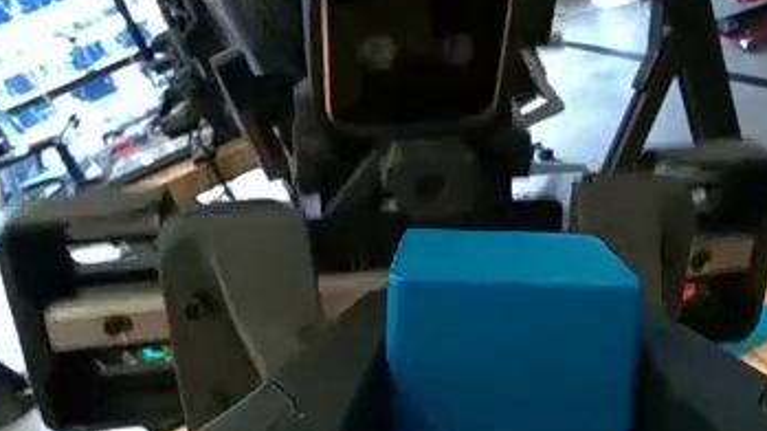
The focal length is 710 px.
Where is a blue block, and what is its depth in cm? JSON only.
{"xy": [515, 324], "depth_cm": 7.7}
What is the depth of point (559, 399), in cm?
7.8
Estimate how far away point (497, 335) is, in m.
0.08
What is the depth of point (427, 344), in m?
0.08
